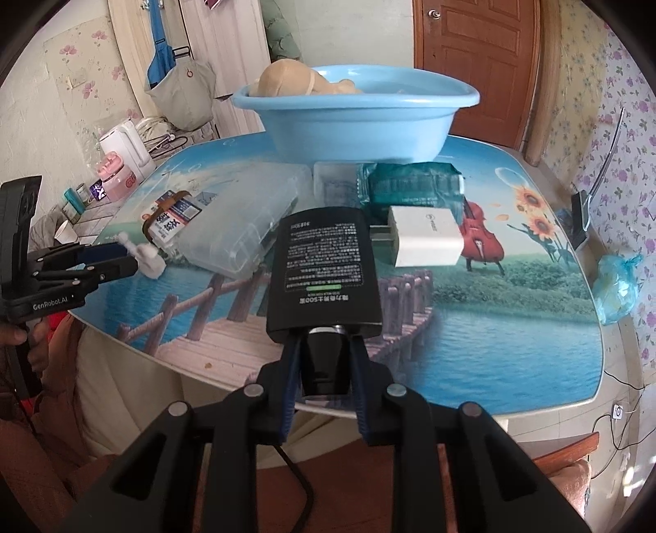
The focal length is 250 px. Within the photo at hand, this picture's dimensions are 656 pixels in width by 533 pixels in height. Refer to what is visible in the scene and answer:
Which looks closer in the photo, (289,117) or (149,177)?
(289,117)

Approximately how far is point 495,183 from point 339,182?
18.3cm

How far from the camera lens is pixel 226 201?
0.577 ft

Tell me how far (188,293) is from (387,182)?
0.164m

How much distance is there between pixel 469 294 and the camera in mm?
143

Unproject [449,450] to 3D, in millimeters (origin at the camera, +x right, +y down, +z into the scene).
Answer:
(41, 58, 61)

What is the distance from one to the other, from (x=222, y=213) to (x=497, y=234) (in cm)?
21.8

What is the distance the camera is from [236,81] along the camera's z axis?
2.384 feet

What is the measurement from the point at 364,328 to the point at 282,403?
0.058 metres

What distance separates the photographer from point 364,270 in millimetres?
133

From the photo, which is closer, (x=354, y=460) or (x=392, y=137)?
(x=354, y=460)

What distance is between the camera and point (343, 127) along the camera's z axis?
0.517ft

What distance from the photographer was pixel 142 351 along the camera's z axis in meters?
0.140

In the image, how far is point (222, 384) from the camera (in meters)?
0.125

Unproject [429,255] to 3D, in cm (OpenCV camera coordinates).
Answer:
(6.5, -1.3, 14.9)

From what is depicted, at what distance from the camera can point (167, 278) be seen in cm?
17.9

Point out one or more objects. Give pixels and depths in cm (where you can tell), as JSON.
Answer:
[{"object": "small clear tub", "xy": [334, 181]}, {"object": "white charger", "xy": [427, 242], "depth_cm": 14.1}, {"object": "blue basin", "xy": [357, 119], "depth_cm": 14.9}, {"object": "green packet", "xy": [410, 183], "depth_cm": 16.2}, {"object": "blue plastic bag", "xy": [615, 287]}, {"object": "black tube", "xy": [324, 267], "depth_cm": 13.6}]

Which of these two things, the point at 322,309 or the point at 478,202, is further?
the point at 478,202
